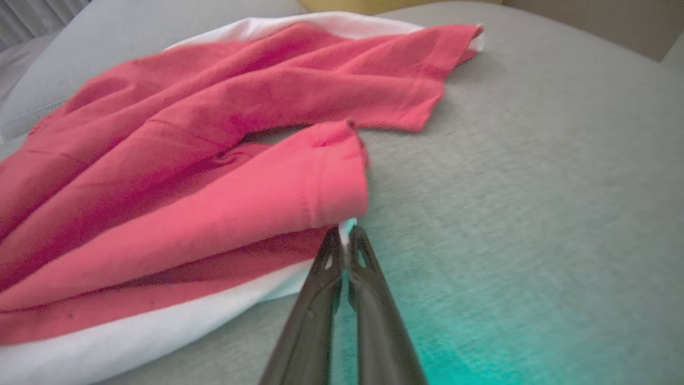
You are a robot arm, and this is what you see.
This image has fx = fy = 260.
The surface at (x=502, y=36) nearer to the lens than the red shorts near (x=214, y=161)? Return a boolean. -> False
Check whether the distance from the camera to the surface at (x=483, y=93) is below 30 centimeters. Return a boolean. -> True
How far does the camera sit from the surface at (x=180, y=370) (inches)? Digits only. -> 3.5
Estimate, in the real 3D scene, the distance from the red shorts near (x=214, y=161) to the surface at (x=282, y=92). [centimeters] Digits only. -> 5.0
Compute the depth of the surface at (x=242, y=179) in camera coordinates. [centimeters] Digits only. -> 9.9
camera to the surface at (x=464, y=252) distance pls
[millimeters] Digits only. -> 104
